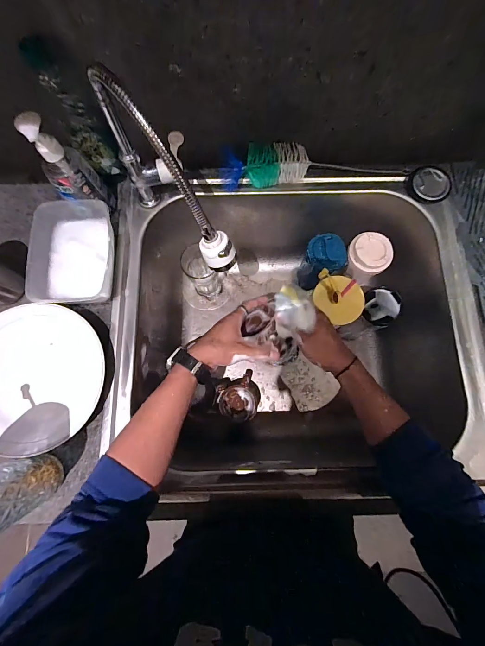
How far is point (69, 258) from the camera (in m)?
0.464
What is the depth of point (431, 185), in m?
0.544
